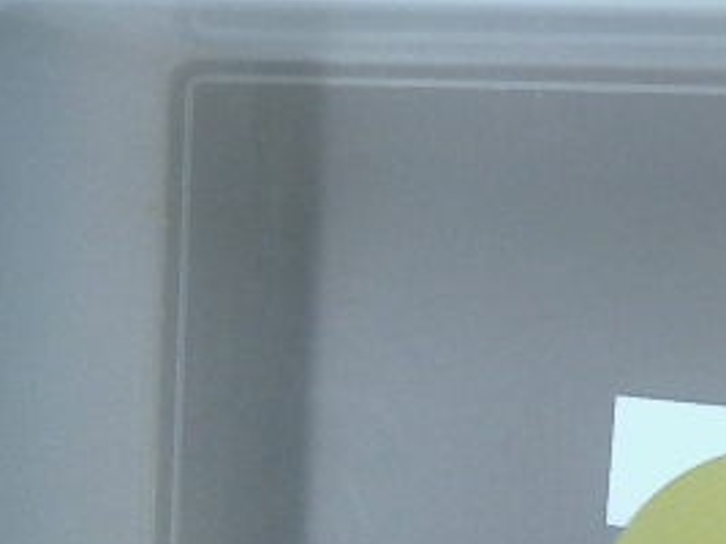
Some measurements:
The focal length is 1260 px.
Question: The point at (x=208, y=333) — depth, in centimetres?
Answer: Around 36.4 centimetres.

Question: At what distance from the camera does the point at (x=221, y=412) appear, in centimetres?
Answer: The point at (x=221, y=412) sits about 36.5 centimetres away.

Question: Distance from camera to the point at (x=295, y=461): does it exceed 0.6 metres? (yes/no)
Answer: no

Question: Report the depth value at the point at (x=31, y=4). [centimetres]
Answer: 26.2 centimetres or so.

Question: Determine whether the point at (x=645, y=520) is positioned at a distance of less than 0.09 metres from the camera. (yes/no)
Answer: no

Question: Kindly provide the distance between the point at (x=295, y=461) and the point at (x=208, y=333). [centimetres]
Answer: They're about 4.3 centimetres apart.

